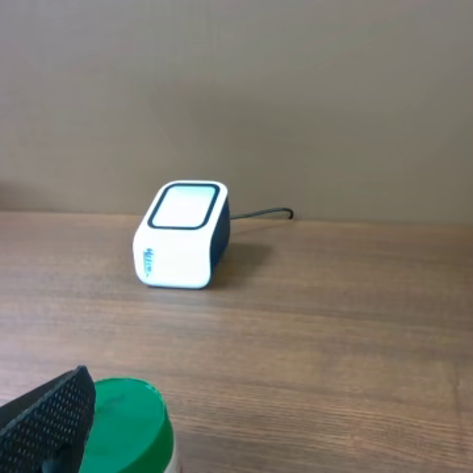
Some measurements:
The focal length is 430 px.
The z-distance from the camera to the green-lidded jar near column 129, row 447 is 203 mm.
Depth aside, aligning with the green-lidded jar near column 129, row 447 needs a move of 82 mm to the left and 105 mm down.
